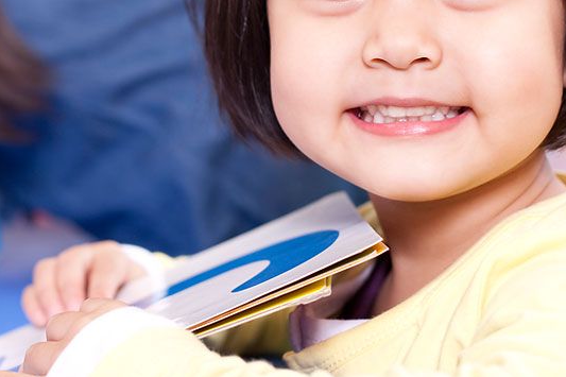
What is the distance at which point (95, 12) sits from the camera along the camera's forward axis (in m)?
1.20

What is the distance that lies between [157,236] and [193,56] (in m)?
0.17

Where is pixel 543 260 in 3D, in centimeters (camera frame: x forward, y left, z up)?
(57, -11, -3)

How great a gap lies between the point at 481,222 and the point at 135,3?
0.59m

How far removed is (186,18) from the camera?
1.19m

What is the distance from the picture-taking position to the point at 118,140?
1155 mm

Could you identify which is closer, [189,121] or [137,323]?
[137,323]

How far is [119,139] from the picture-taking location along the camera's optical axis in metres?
1.15

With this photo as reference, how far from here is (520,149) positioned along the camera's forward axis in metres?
0.65

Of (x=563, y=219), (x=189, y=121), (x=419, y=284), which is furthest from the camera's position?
(x=189, y=121)

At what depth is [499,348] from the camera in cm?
52

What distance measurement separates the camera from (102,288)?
75cm

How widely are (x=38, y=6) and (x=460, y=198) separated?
23.8 inches

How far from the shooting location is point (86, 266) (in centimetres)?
77

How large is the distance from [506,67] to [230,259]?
186 millimetres

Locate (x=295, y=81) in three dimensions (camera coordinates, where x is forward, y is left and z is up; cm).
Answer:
(67, -1, 6)

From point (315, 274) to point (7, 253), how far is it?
69cm

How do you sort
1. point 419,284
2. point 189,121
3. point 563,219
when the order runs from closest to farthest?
point 563,219
point 419,284
point 189,121

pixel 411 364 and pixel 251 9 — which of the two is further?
pixel 251 9

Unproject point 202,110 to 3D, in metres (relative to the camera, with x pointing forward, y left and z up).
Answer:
(1.12, 0.07, 0.07)

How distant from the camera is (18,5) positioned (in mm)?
1177

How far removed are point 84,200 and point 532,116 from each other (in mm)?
608

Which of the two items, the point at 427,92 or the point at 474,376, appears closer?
the point at 474,376
